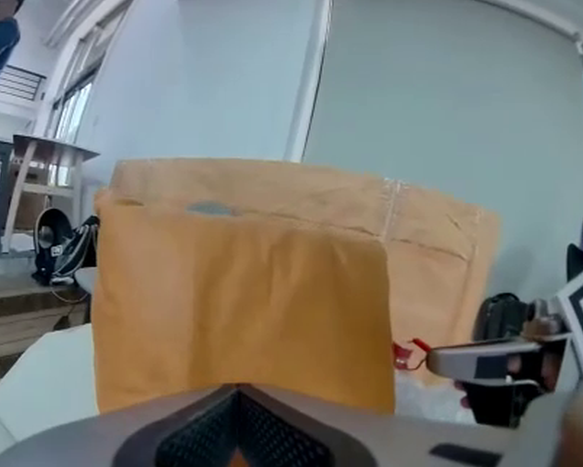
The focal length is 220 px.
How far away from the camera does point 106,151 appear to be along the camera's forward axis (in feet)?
4.547

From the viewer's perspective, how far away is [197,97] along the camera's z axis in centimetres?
114.6

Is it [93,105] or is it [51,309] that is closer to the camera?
[51,309]

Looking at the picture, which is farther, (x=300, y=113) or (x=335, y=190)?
(x=300, y=113)

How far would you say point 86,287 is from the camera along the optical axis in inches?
17.62

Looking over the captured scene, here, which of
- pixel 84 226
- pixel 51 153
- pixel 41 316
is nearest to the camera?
pixel 41 316

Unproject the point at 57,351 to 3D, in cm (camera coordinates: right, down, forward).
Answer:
(-29.8, 14.7, 15.3)

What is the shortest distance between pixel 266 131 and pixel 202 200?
43.8cm

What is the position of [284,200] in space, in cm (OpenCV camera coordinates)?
(-2.4, -12.9, 88.0)

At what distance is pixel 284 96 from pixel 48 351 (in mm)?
1192

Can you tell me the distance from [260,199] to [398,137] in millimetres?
719

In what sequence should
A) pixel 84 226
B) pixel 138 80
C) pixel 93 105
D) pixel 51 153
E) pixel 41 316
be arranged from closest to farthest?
pixel 41 316 < pixel 84 226 < pixel 51 153 < pixel 138 80 < pixel 93 105

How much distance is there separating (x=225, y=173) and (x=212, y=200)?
13.9cm

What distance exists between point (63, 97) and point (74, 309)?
530.1 cm

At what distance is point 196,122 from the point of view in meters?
1.122

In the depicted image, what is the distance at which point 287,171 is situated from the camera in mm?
892

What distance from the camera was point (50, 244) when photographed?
33.42 inches

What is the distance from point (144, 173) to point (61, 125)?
12.893ft

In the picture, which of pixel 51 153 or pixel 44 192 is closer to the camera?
pixel 44 192

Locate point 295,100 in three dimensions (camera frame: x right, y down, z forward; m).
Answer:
(0.039, -0.608, 0.975)

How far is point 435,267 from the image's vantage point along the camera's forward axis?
2.376 ft

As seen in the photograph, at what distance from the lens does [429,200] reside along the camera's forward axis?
758 millimetres

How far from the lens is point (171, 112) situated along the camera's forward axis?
1196 millimetres
